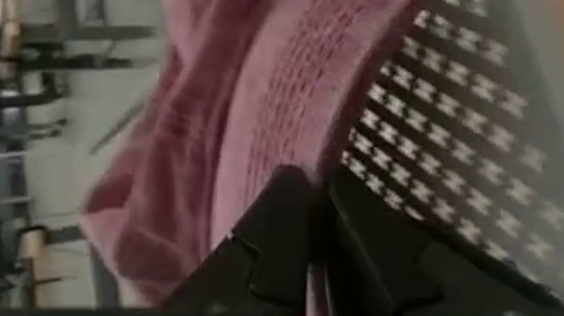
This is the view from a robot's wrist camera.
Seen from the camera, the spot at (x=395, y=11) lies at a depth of 10.2 centimeters.
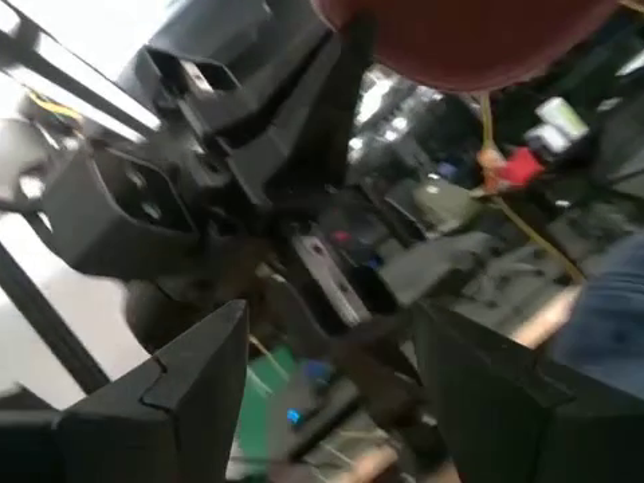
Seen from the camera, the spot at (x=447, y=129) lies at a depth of 371.8 centimeters.
